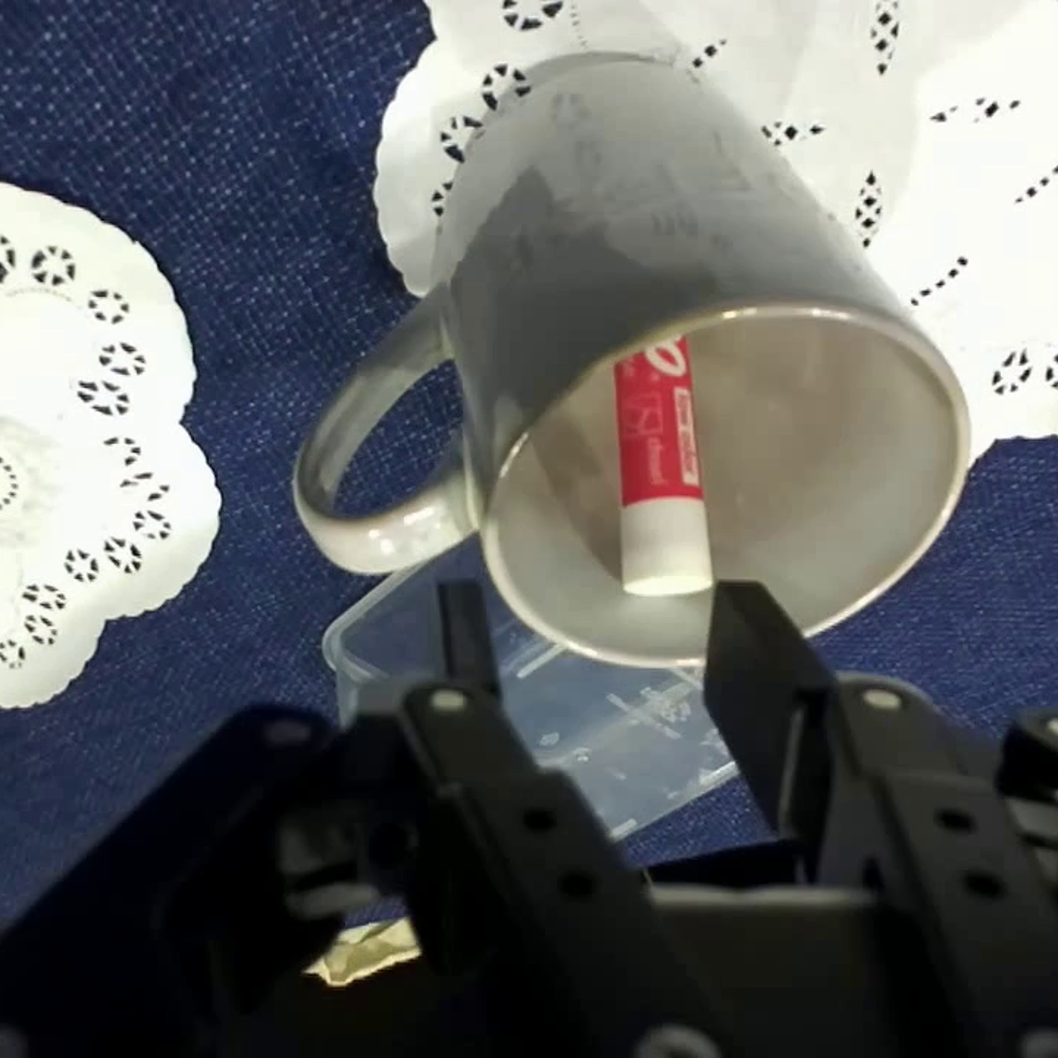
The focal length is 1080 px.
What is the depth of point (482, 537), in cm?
18.8
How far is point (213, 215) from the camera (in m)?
0.27
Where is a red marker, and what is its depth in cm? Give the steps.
Location: (659, 440)
Edges: (620, 471), (698, 464)
Apparent span = sqrt((698 - 620)**2 + (471 - 464)**2) = 78 px
Physical span ~ 1.5 cm
Depth = focal length * physical span / apparent span = 1080 * 1.5 / 78 = 20.8 cm
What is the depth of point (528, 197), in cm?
21.4
